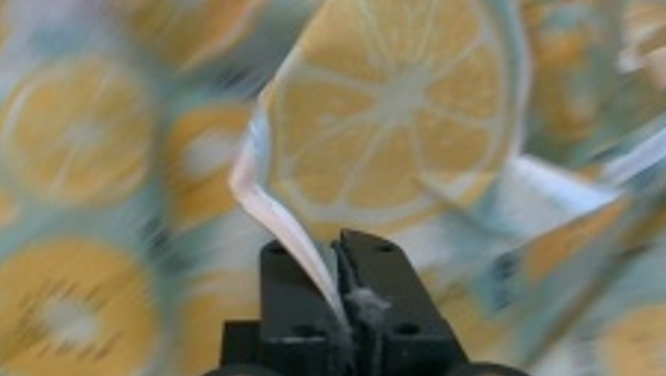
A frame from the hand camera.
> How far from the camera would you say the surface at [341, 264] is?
approx. 110 millimeters
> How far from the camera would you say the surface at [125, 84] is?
approx. 212 millimeters
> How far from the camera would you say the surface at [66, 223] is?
approx. 188 millimeters
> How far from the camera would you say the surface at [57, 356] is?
approx. 171 millimeters
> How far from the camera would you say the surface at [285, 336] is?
approx. 80 millimeters
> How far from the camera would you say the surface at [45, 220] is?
approx. 187 millimeters
